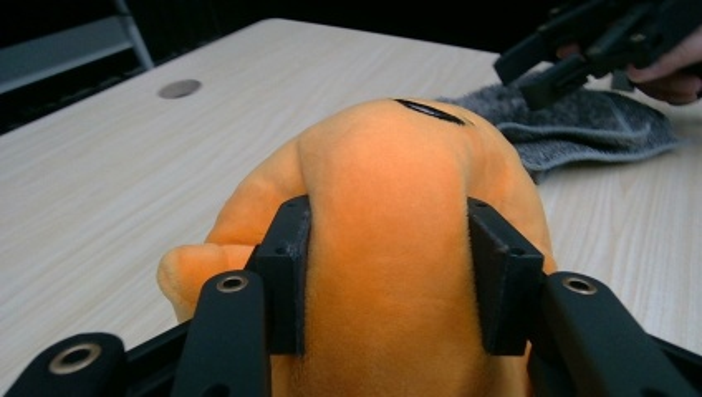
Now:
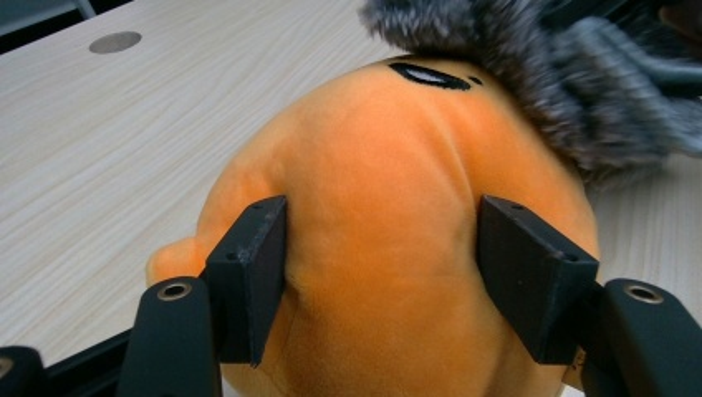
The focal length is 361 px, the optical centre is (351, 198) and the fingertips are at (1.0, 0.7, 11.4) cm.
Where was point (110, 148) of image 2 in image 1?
[178, 180]
